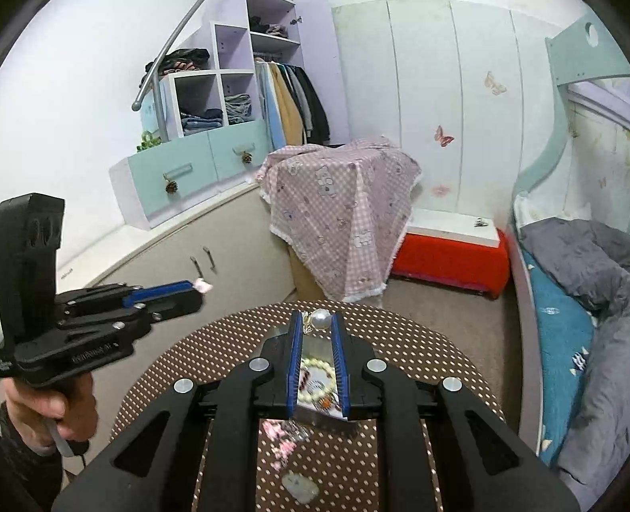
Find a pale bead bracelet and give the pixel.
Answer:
(316, 381)

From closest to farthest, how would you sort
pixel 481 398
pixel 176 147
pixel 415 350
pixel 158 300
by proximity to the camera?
1. pixel 158 300
2. pixel 481 398
3. pixel 415 350
4. pixel 176 147

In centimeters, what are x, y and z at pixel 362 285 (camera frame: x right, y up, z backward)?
(19.7, -12.5, -101.7)

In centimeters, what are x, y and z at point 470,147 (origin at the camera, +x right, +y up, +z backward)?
(93.2, 65.3, -116.8)

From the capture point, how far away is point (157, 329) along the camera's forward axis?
744 mm

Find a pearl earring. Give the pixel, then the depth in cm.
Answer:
(320, 319), 13.1 cm

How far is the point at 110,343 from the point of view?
89mm

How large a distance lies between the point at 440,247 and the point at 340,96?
111.0cm

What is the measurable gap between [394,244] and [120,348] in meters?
1.342

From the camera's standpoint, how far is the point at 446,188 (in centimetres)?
138.4

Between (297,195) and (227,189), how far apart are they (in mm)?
327

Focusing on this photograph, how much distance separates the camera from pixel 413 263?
139.2 centimetres

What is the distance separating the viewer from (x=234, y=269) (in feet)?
3.468

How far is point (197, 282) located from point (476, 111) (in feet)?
5.231

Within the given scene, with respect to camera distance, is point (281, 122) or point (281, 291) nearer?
point (281, 122)

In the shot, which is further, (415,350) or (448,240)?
(448,240)

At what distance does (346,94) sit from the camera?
1371mm

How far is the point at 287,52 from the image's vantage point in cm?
127.4

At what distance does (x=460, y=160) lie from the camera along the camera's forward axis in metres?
1.244
